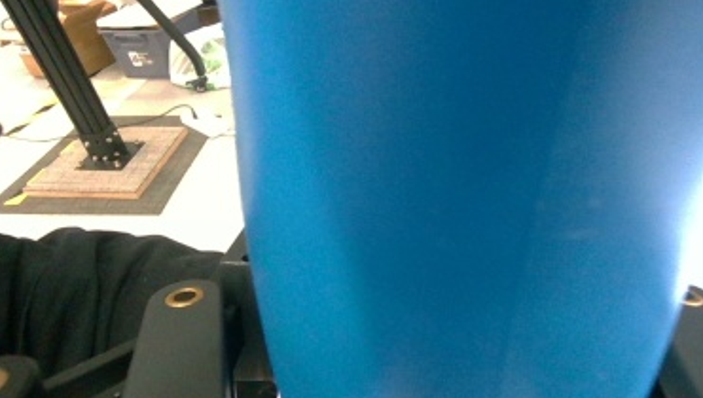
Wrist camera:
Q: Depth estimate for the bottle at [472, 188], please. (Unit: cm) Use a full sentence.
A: The z-distance from the camera to the bottle at [472, 188] is 4.4 cm.
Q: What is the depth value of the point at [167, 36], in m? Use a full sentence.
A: The range from the camera to the point at [167, 36] is 2.040 m.
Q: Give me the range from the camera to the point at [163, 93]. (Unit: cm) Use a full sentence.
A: Along the camera's viewing axis, the point at [163, 93] is 205.7 cm out.
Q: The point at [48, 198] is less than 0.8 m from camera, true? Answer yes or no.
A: No
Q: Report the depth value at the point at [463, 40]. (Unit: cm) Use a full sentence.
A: Seen from the camera, the point at [463, 40] lies at a depth of 3.8 cm.
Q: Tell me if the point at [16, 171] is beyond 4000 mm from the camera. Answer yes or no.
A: No
